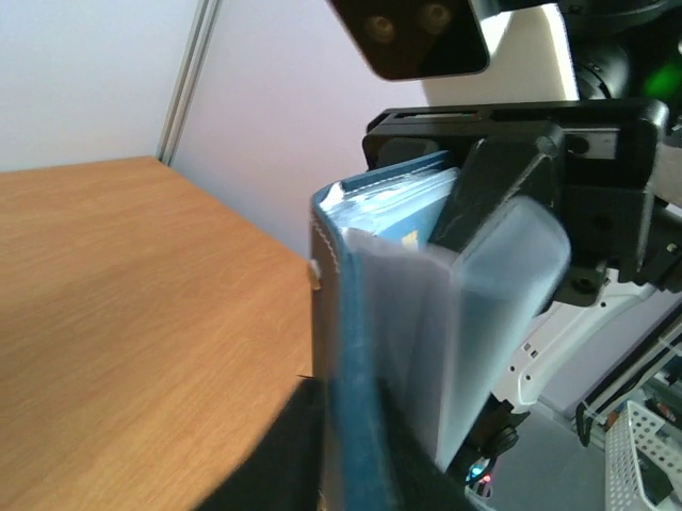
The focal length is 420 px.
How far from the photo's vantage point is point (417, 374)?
0.087 metres

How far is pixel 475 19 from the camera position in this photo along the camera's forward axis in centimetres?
10.9

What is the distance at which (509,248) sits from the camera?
0.100 metres

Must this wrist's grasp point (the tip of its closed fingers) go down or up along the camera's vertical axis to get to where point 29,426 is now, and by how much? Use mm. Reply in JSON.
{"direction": "down", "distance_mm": 123}

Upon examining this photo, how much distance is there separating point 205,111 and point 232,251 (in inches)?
13.13

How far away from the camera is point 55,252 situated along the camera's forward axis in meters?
0.554

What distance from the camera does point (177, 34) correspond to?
0.781 metres

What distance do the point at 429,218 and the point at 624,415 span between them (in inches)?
33.26

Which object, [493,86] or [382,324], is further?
[493,86]

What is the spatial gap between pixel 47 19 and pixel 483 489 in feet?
2.841

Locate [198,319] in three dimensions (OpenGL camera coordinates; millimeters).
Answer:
(-191, -93, -572)

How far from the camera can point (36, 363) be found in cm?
42.1

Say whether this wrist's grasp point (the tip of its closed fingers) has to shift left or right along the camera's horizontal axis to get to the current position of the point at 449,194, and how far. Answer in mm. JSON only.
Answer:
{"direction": "right", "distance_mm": 31}

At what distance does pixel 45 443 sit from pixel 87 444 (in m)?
0.033

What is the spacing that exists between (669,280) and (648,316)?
1.282 feet

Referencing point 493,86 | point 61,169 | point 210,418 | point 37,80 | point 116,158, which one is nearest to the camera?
point 493,86

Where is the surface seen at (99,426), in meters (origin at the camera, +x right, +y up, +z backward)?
(-0.230, -0.168, -0.399)

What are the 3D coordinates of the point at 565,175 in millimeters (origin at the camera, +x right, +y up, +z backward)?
(74, 25, -135)

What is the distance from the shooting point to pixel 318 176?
2.692ft

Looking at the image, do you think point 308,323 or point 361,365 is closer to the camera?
point 361,365

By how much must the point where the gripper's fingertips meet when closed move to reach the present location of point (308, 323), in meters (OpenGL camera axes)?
(-0.048, -0.080, -0.578)

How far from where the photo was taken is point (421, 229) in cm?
11.0

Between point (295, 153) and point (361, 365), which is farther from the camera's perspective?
point (295, 153)

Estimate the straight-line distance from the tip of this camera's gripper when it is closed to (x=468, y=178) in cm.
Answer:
7.1

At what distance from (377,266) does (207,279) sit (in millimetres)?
605

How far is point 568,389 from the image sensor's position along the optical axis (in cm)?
77.1

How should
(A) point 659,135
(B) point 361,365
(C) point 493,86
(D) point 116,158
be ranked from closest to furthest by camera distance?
(B) point 361,365
(A) point 659,135
(C) point 493,86
(D) point 116,158
